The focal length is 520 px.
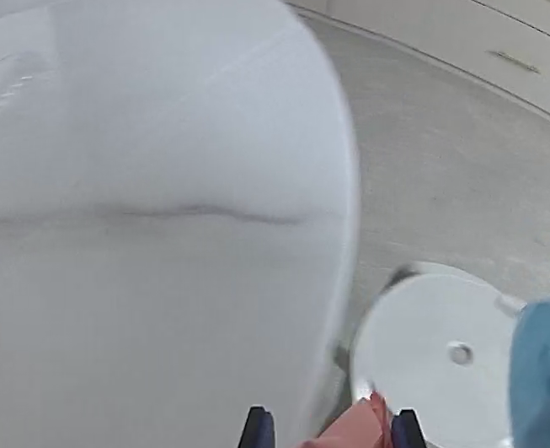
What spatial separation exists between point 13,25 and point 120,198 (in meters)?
0.373

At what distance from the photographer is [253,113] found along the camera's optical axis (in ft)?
1.427

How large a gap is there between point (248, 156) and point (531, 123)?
1724 millimetres

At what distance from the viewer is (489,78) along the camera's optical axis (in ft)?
5.967

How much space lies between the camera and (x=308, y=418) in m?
0.266

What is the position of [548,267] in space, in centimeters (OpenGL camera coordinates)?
(77.2, -10.5, -131.8)

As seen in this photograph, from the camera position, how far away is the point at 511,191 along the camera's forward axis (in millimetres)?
1509

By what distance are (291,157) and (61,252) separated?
0.607ft

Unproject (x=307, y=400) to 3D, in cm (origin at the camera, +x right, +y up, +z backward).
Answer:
(1.7, -9.6, -27.2)

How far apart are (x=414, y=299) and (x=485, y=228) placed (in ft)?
2.651

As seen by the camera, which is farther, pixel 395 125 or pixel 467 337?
pixel 395 125

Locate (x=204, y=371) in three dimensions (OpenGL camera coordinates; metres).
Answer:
(-0.041, -0.081, -0.281)

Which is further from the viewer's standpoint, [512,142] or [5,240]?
[512,142]

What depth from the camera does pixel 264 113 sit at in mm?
436

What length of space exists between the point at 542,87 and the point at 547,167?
13.25 inches

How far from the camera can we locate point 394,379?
627 mm

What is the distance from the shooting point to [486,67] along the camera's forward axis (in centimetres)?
180.0

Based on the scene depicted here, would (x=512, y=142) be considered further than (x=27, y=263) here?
Yes

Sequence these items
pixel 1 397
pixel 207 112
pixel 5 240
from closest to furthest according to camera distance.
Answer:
pixel 1 397
pixel 5 240
pixel 207 112

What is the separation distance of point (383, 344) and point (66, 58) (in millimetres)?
522

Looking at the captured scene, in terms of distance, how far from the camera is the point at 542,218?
4.742 ft

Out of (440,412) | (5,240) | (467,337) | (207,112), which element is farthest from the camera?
(467,337)

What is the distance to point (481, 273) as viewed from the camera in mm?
1287
